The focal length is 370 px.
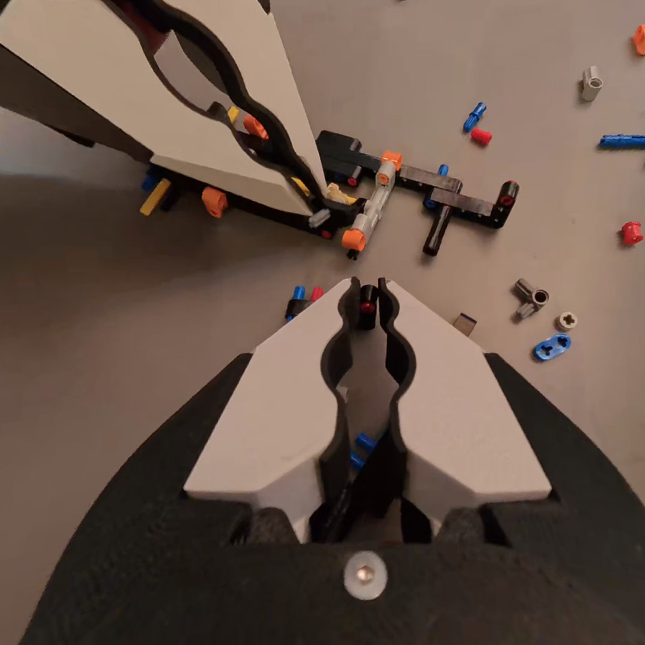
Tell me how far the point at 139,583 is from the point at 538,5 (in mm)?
310

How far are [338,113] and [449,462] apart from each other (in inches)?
7.85

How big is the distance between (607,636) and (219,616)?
0.047 meters

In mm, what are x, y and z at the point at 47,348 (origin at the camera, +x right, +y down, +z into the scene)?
(-125, 12, 193)

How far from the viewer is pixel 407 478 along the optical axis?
72mm

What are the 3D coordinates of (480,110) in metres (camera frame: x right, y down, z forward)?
(0.084, -0.110, 0.183)

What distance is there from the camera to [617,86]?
178 millimetres

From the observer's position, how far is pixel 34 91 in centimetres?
10.9

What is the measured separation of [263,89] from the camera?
131 mm

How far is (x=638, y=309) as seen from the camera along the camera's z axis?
0.145m

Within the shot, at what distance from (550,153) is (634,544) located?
186 mm

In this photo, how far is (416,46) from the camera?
211 millimetres

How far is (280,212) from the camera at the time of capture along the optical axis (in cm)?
18.6

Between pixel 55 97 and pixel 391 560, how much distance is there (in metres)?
0.137

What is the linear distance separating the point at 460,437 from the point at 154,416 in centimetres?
14.3

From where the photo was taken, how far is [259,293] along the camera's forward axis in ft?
0.597

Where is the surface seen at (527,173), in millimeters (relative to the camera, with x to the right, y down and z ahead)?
(104, -75, 174)

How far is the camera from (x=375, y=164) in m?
0.180
